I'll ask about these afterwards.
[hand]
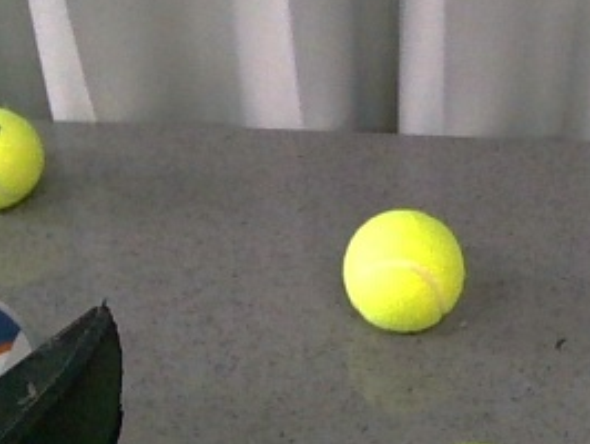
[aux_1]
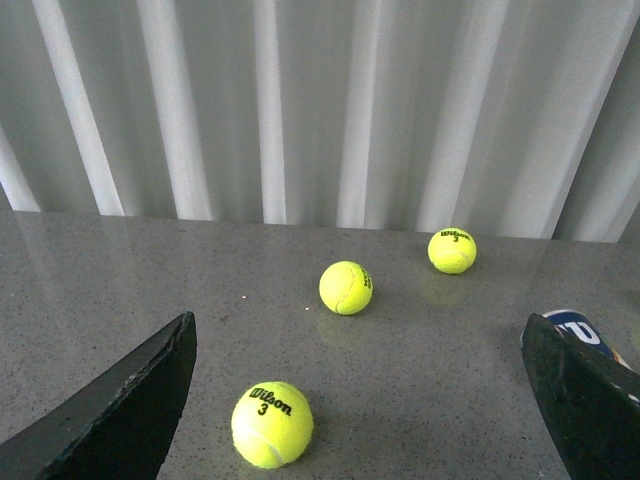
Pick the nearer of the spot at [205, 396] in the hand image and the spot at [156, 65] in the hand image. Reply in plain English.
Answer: Going with the spot at [205, 396] in the hand image.
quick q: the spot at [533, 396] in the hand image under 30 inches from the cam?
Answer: Yes.
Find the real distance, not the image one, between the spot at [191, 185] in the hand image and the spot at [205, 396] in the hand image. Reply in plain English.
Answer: Around 8.4 inches.
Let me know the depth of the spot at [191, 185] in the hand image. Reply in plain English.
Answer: Estimated at 25.8 inches.
